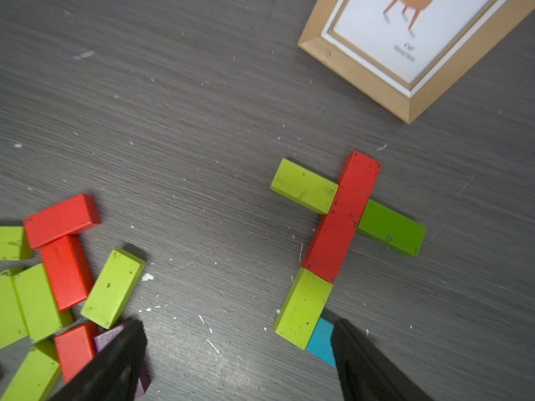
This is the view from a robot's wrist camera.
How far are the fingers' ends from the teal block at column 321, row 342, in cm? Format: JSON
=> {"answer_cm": 14.2}
